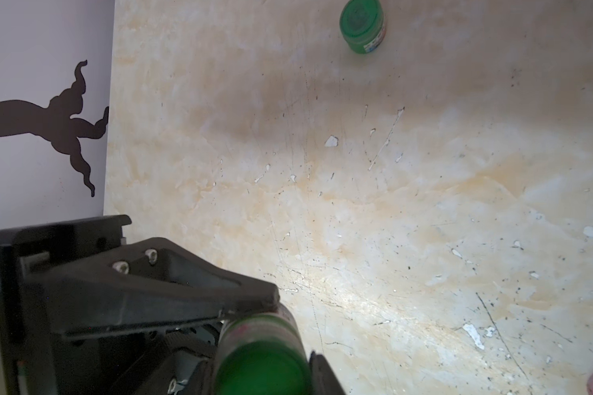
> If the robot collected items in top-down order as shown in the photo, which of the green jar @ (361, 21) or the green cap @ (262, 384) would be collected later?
the green cap
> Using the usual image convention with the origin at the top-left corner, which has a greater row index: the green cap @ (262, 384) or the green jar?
the green cap
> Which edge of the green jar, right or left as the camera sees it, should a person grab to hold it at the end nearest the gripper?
left
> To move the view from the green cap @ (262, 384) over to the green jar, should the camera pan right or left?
right
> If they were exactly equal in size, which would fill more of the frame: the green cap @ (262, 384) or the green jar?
the green cap
